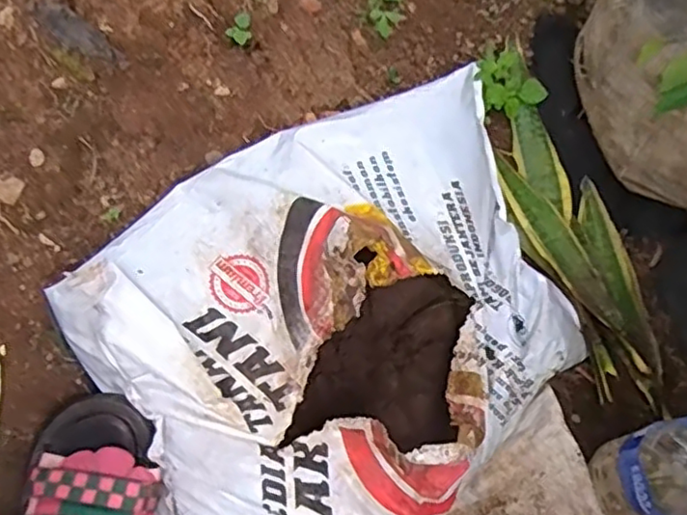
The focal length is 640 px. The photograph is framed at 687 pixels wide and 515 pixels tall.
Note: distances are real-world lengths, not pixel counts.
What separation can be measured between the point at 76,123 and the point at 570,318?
514 mm

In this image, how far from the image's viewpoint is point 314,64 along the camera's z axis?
65.4cm

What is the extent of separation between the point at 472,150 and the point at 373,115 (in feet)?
0.355

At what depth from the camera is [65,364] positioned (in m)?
0.605

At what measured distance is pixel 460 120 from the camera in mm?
661

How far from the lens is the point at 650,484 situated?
1.587 feet

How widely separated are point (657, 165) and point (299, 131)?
35.2 cm

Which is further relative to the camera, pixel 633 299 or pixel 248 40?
pixel 633 299

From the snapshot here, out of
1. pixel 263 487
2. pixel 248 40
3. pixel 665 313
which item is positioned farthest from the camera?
pixel 665 313

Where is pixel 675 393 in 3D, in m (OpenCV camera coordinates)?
(0.359, 0.147, 0.674)

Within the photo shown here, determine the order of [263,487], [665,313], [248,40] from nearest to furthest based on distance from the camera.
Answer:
1. [263,487]
2. [248,40]
3. [665,313]

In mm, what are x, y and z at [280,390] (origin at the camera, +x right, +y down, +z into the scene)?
(-56, 119, 568)

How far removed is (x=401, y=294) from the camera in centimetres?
61.2

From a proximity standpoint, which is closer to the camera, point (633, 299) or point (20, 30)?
point (20, 30)

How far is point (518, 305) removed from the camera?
640 millimetres

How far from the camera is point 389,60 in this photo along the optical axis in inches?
28.57

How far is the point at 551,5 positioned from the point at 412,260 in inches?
16.46

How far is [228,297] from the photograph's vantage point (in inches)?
22.77

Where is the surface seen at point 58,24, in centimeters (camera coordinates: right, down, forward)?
(-24.3, -19.8, 57.1)

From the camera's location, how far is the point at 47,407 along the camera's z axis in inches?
23.79

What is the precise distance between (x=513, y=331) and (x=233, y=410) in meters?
0.282

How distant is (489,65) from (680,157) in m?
0.208
